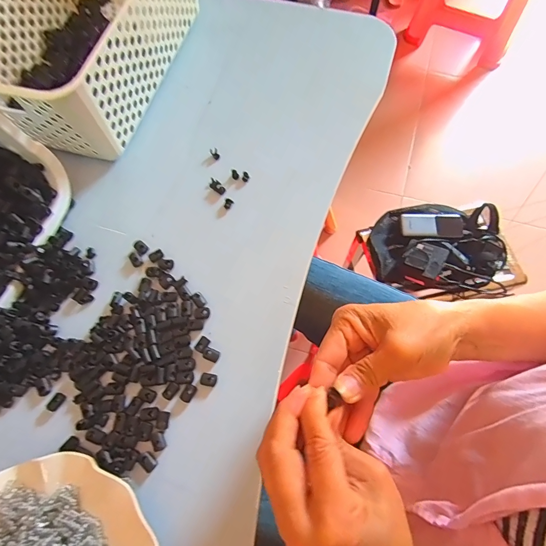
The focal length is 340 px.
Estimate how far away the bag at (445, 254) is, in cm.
74.5
